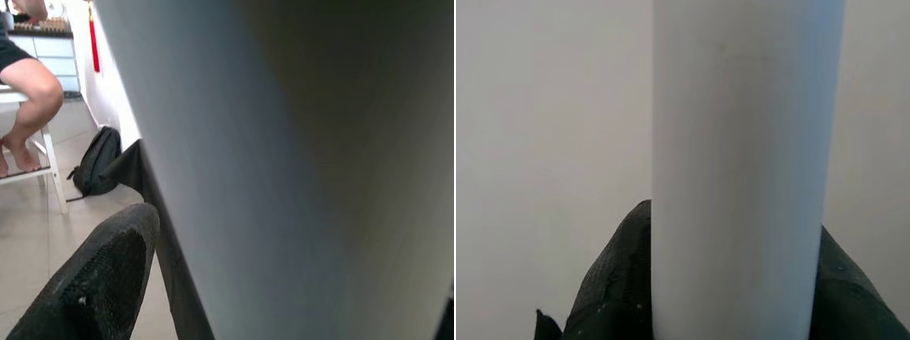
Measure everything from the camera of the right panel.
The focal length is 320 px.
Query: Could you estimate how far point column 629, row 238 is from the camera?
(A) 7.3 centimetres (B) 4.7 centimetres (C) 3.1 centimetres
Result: A
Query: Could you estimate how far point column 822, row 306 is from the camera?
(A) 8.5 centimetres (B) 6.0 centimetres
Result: B
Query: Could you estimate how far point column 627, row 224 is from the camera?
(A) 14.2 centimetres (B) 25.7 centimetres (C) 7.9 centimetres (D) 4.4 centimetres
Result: C
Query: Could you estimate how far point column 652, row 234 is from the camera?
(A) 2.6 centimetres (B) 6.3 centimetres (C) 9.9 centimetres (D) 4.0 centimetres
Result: B
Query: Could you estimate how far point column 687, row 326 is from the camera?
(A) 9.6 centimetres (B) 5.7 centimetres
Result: B
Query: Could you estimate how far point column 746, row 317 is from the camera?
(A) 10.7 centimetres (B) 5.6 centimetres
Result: B
